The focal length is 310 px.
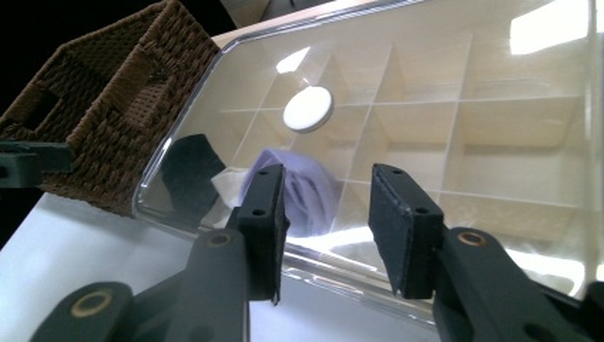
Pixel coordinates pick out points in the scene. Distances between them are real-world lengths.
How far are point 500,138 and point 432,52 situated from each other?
85 millimetres

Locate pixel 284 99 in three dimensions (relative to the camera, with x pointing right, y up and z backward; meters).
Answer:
(-0.018, 0.073, -0.317)

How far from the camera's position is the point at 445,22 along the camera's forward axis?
21.5 cm

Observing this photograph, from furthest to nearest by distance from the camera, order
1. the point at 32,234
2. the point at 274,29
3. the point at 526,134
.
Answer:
the point at 32,234
the point at 274,29
the point at 526,134

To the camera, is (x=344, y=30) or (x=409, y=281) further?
(x=344, y=30)

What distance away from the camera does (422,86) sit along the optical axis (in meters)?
0.268

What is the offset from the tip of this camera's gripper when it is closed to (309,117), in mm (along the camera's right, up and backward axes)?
(-4, 40, -82)

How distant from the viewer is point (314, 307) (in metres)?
0.218

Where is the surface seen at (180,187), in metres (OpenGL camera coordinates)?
(-0.099, -0.014, -0.252)

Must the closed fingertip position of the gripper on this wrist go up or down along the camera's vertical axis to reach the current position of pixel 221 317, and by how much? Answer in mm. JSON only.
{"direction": "down", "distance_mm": 17}

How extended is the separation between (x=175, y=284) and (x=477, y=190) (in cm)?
19.7

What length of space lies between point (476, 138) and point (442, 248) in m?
0.169

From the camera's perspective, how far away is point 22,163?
0.207 metres

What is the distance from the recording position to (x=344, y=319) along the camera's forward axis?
0.204 meters

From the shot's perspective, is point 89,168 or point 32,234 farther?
point 32,234

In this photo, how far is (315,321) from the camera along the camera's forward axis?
8.37 inches

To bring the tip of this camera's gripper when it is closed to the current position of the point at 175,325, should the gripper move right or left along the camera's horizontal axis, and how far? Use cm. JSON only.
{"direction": "left", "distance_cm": 2.8}

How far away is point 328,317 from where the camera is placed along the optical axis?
21.0 cm

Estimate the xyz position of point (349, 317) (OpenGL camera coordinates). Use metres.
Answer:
(0.032, -0.096, -0.203)

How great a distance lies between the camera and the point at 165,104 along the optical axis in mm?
373

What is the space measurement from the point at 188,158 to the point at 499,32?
25.0cm

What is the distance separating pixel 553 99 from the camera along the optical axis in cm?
16.3

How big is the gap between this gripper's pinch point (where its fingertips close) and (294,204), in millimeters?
95

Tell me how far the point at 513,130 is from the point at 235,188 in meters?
0.196

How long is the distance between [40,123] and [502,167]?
2.434 feet

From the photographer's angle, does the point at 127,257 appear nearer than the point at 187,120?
No

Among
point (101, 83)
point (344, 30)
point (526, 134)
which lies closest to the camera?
point (526, 134)
